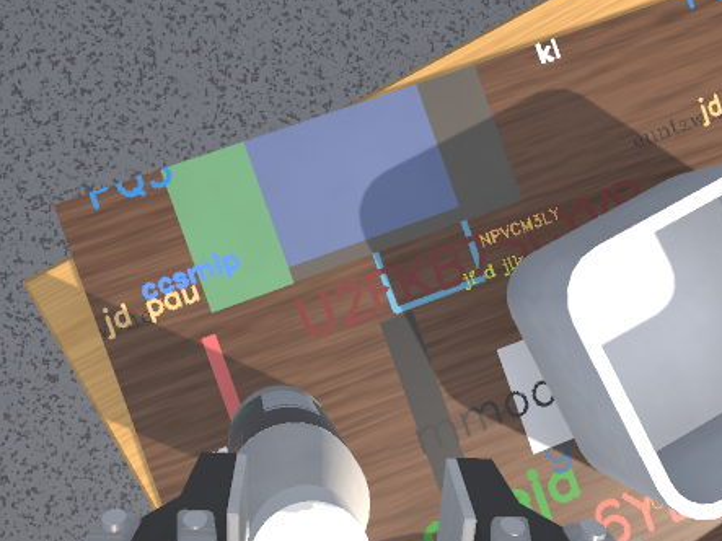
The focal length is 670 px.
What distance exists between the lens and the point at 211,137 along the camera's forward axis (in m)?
1.091

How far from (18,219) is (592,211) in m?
0.973

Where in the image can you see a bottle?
(299, 483)

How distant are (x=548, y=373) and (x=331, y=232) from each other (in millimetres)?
117

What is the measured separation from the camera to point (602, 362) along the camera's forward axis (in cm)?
25.8

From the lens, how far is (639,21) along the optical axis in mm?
327

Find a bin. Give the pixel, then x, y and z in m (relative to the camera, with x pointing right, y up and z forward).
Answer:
(693,331), at (0.156, -0.029, 0.325)

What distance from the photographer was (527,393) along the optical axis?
0.314m

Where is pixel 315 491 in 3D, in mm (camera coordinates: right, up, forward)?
(-12, -56, 168)

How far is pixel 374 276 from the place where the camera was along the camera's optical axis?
302 millimetres

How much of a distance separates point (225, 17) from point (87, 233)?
0.922 m

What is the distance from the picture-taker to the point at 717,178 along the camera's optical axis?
27.1cm

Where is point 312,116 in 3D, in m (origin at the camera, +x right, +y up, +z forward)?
(-0.084, 0.260, 1.122)

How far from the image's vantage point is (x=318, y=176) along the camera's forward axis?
0.299 m

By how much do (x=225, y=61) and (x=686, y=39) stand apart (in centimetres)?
88.9

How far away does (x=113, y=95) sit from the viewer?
106.4cm
